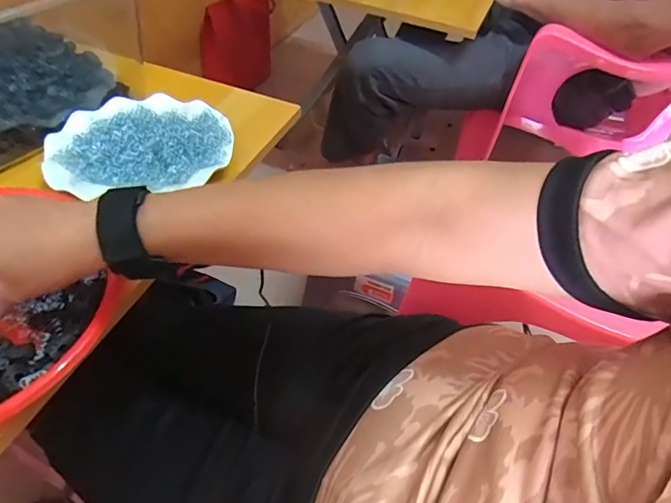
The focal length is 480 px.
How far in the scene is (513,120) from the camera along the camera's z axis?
1.026m

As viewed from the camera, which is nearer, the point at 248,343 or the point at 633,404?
the point at 633,404

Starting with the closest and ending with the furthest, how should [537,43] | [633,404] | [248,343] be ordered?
[633,404], [248,343], [537,43]

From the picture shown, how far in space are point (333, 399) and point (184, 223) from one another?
0.684 feet

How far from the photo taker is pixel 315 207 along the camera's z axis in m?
0.297

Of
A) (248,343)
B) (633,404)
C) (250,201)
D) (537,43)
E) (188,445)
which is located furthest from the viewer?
(537,43)

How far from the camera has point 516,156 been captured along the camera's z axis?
3.608 feet

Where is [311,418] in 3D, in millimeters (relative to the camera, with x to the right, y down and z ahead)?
(-21, 145, 414)

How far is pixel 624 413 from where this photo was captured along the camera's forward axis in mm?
221

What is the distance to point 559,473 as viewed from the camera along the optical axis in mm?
235

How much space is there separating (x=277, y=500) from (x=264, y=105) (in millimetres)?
457

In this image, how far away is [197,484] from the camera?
1.352 ft

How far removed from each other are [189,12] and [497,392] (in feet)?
4.367

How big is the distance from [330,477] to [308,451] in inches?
3.46

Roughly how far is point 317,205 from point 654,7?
0.811 metres

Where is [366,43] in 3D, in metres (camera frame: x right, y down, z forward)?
(0.055, -0.367, 0.845)

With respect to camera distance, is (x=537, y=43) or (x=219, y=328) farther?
(x=537, y=43)

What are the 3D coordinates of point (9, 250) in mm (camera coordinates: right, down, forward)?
(-200, -1, 294)

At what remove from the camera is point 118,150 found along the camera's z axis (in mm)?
486

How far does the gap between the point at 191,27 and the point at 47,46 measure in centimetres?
81.4

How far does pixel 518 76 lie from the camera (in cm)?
93.7

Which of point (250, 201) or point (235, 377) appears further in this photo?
point (235, 377)

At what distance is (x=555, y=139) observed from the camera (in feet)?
3.438
